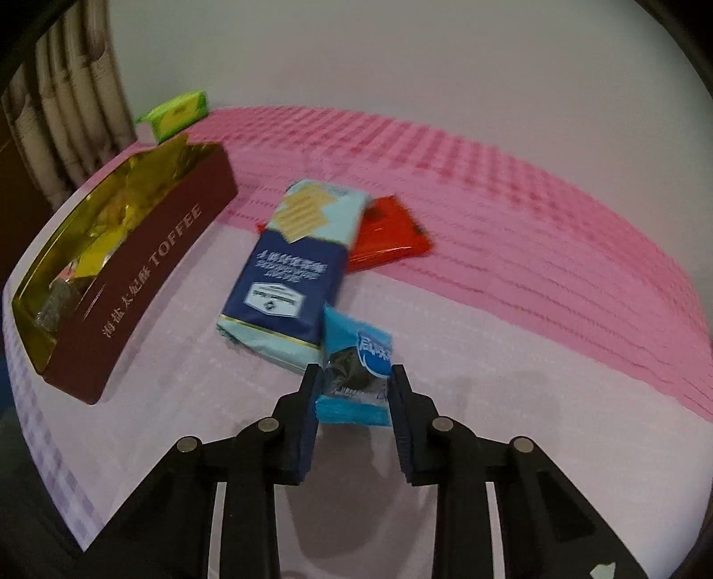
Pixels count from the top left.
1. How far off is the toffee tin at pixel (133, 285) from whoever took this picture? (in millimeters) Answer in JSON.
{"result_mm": 141}
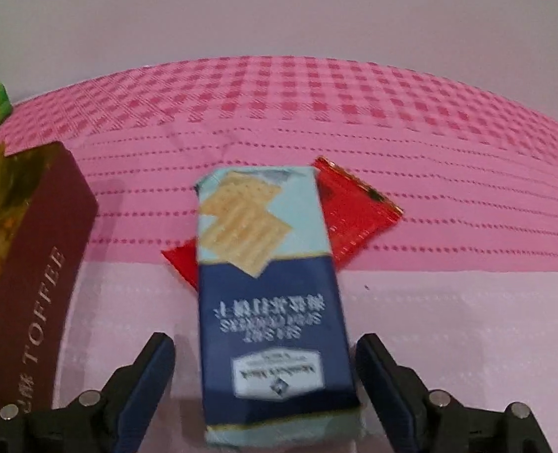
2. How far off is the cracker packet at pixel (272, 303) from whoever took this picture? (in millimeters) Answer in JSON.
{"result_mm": 104}
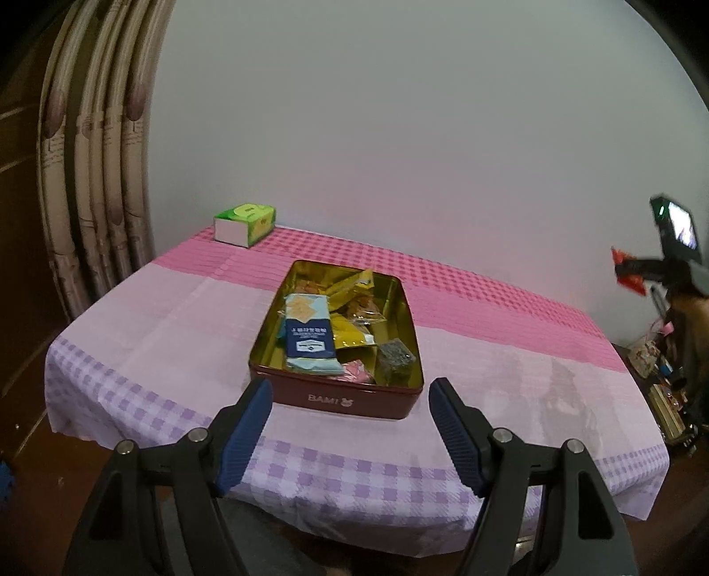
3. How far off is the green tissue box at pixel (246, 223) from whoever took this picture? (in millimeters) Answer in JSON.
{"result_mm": 523}
